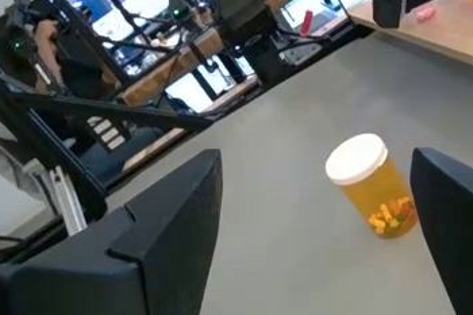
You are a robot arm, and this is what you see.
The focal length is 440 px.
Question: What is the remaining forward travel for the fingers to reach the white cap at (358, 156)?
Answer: Something like 18.2 cm.

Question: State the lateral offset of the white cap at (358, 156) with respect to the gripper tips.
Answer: Probably 4.2 cm right.

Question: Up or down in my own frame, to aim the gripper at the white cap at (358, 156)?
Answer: Go down.

